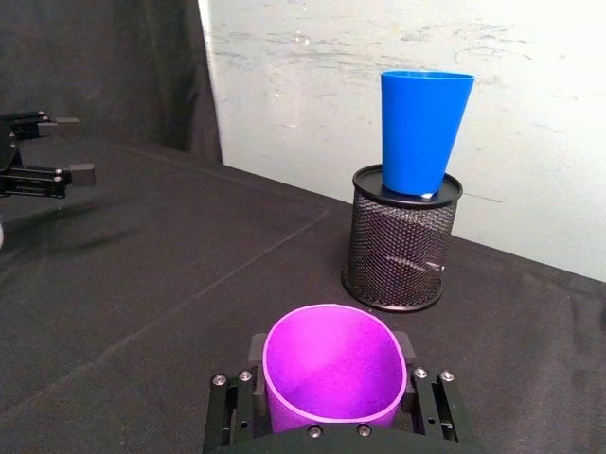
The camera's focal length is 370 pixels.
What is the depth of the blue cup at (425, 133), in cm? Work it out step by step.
Actual span ≈ 5.0 cm
Opposite edges: (383, 132), (456, 134)
Span in pixels = √((456 - 383)² + (134 - 132)²) = 73 px
Distance from the camera = focal length · actual span / span in pixels = 370 · 5.0 / 73 = 25.3 cm
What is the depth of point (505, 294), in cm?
32.9
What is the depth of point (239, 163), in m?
1.054
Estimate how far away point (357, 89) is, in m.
0.733
